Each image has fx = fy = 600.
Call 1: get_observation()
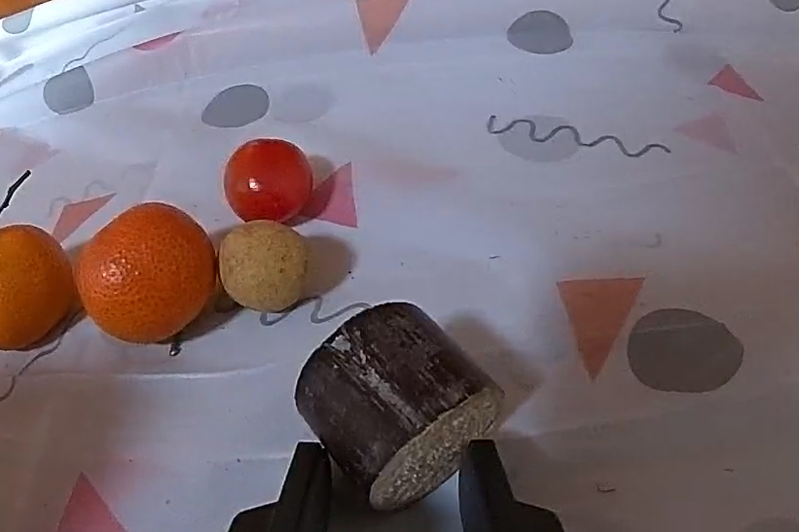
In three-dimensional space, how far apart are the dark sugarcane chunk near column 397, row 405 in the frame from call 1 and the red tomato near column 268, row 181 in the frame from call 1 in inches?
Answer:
3.8
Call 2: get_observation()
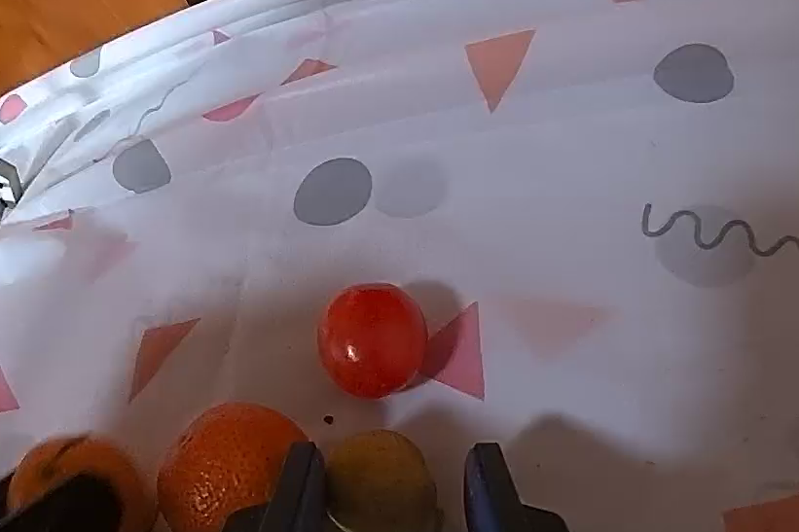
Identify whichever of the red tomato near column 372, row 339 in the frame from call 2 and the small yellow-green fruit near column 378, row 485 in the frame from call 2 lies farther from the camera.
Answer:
red tomato
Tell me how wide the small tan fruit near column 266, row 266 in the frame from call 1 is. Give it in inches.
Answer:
0.9
